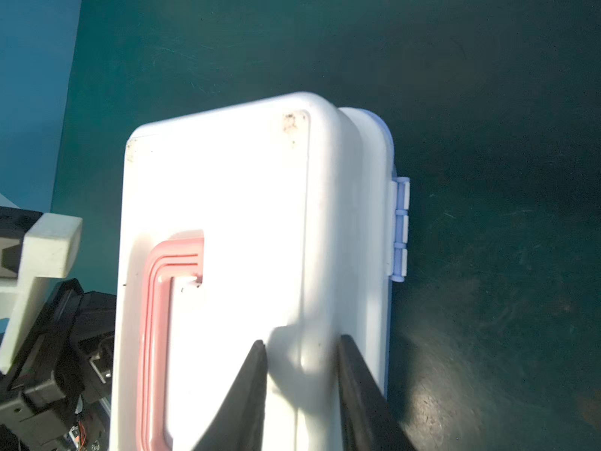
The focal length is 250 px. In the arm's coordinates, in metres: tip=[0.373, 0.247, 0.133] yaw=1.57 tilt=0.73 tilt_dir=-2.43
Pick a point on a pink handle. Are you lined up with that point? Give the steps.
Pink handle: at (175, 259)
Going straight down, the gripper lands at: (291, 358)
Offset right in the image ≈ -0.063 m
Offset up in the image ≈ 0.032 m
Image right, in the arm's axes = (cos(yaw), sin(yaw)) = (cos(1.57), sin(1.57)) = (0.001, 1.000)
Image up, in the arm's axes = (-sin(yaw), cos(yaw)) = (-1.000, 0.001)
Move = offset right * image right + offset up * image up = -0.063 * (0.001, 1.000) + 0.032 * (-1.000, 0.001) = (-0.032, -0.063) m
Goal = tip + move = (0.373, 0.247) + (-0.032, -0.063) = (0.341, 0.184) m
Distance to move = sqrt((-0.032)^2 + (-0.063)^2) = 0.071 m
Lined up (within 0.02 m)? 0.071 >= 0.02, so no
